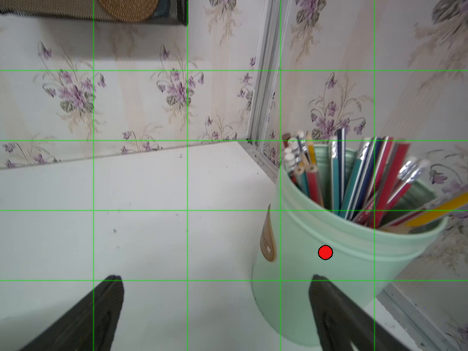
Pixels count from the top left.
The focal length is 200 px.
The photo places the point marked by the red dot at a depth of 13.1 centimeters.
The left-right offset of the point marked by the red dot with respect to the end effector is 7.4 centimeters to the right.
